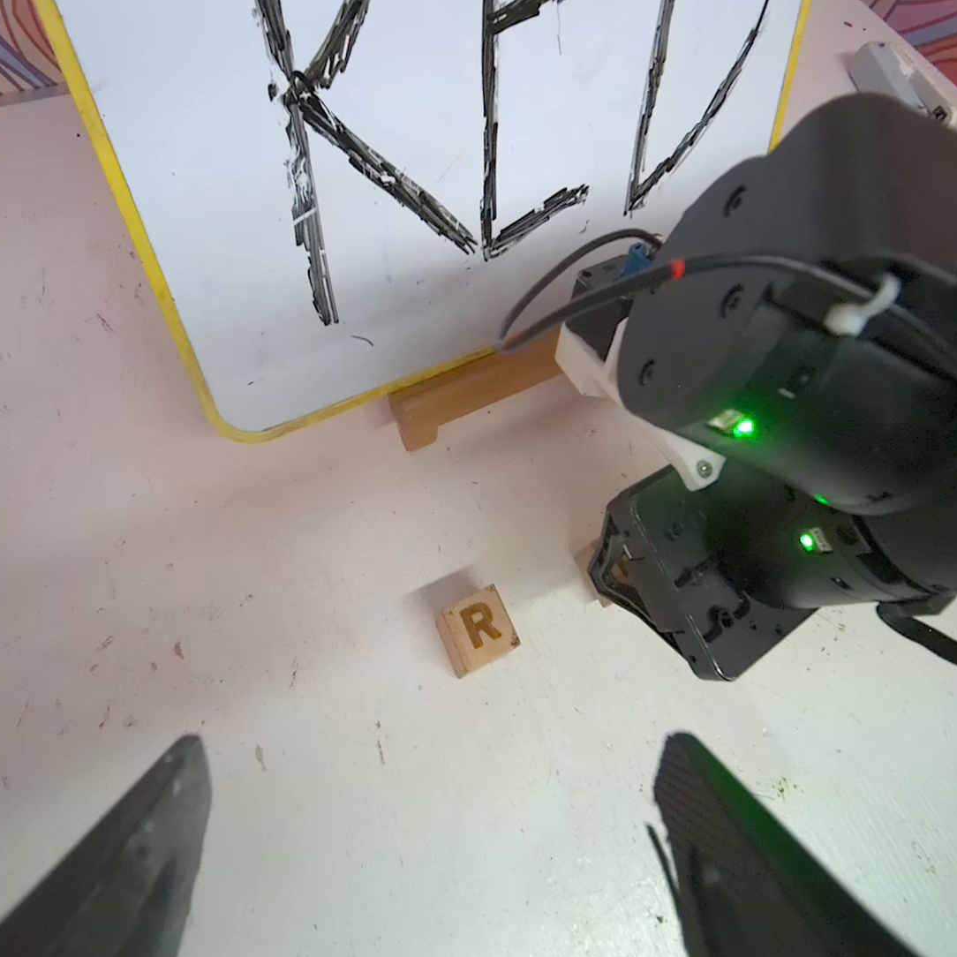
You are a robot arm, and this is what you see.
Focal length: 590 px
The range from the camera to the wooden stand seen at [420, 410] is 32.0 cm.
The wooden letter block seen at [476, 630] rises 3.1 cm from the work surface.
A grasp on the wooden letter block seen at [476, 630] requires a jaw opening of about 3.4 cm.
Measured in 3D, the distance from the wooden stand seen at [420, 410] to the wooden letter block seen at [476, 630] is 11.0 cm.
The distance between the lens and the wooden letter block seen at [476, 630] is 29.3 cm.
